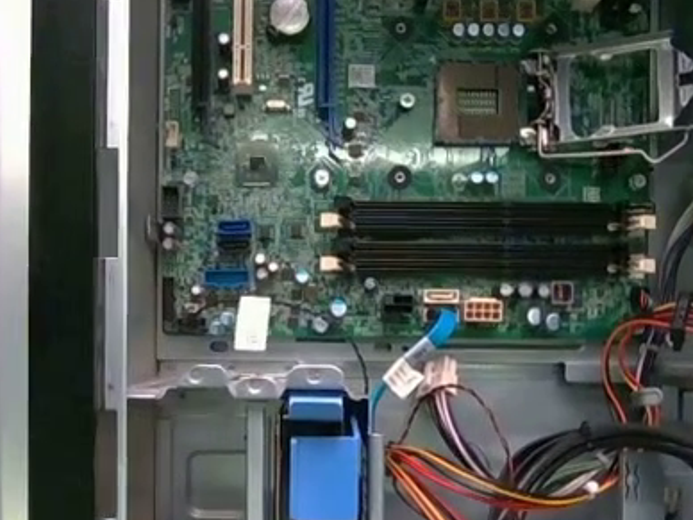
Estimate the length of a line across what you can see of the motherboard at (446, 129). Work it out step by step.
Real span ≈ 23.3 cm
Edges: (163, 129), (647, 129)
Span in the image = 647 - 163 = 484 px
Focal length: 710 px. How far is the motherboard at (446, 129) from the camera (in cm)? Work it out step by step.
Depth = focal length * real span / span in the image = 710 * 23.3 / 484 = 34.2 cm
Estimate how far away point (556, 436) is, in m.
0.322
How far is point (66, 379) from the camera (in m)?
0.201
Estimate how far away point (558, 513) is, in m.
0.369
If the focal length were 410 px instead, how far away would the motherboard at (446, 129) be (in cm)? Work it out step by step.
Depth = focal length * real span / span in the image = 410 * 23.3 / 484 = 19.7 cm
